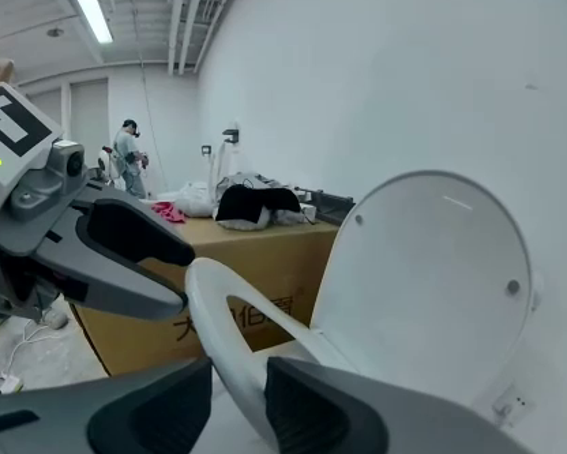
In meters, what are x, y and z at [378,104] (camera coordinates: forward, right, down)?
(0.579, 0.291, -0.366)

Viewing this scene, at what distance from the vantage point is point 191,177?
3412 mm

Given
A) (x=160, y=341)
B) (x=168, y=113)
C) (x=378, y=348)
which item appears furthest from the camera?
(x=168, y=113)

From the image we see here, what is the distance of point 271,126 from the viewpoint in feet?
3.778

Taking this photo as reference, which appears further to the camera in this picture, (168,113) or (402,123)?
(168,113)

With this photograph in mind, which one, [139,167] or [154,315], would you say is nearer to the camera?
[154,315]

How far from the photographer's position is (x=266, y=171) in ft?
4.110

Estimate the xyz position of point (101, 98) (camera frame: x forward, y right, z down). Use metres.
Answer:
(2.431, -2.899, -2.362)

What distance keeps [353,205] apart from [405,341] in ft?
1.548

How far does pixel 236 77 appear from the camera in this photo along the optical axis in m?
1.566

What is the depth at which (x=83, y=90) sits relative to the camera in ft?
7.326

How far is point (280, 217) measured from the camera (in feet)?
1.961

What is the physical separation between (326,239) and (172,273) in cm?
40.3

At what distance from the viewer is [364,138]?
643mm

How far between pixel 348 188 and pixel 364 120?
226 mm

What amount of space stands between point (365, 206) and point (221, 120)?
2.115m

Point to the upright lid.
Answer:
(438,282)

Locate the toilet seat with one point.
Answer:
(222, 323)

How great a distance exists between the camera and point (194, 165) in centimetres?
338.4
